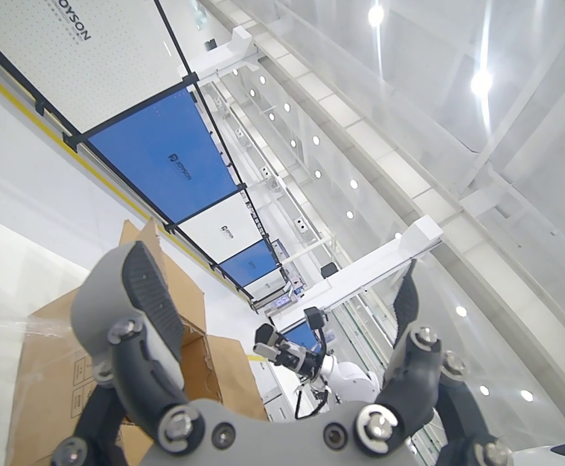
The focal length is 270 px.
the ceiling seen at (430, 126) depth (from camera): 20.5 ft.
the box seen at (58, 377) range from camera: 1.1 ft.
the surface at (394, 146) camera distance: 23.6 ft.
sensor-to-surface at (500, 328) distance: 20.0 ft.
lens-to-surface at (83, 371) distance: 1.1 ft.
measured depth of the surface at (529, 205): 17.0 ft.
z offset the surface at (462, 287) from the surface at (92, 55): 16.3 ft.
